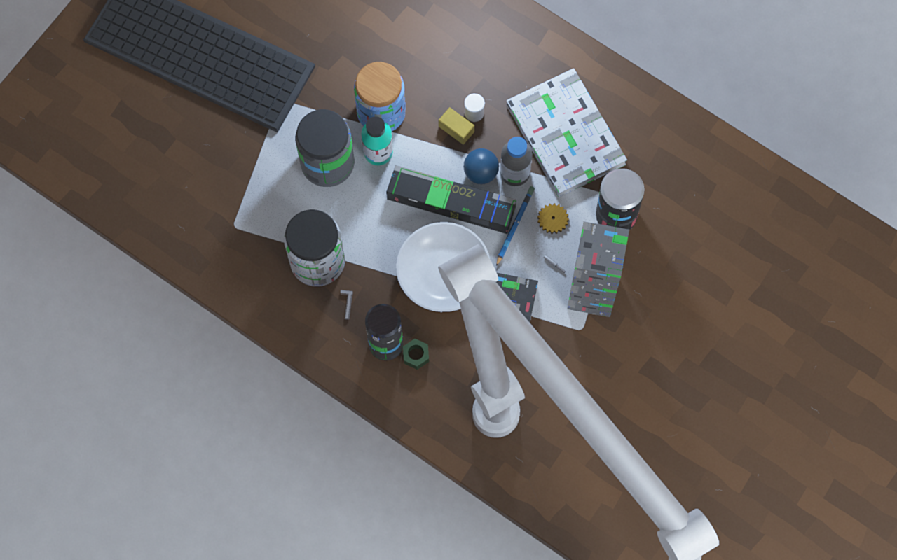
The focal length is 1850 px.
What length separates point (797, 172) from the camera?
116.10 inches

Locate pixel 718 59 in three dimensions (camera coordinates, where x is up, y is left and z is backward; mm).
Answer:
(452, -554, -3795)

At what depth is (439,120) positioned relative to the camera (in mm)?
2949

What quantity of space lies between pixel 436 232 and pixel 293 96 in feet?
1.071

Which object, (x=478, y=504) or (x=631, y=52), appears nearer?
(x=478, y=504)

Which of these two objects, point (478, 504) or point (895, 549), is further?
point (478, 504)

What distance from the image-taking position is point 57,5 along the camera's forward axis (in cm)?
384.1

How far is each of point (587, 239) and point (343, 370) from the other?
1.455ft

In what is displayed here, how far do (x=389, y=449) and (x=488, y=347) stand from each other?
3.440 ft

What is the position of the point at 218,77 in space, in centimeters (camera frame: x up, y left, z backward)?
(32.7, 37.0, -298.6)

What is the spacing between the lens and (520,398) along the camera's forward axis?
8.813ft

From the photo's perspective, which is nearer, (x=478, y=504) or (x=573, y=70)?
(x=573, y=70)

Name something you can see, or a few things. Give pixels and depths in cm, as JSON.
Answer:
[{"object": "bowl", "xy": [427, 260], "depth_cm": 290.2}, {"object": "pencil", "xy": [515, 224], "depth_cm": 291.5}]

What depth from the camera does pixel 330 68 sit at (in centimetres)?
300.8

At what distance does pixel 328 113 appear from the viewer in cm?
284.6

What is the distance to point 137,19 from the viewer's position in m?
3.018

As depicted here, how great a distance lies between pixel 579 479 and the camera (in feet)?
9.179

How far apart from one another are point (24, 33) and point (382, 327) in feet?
4.784
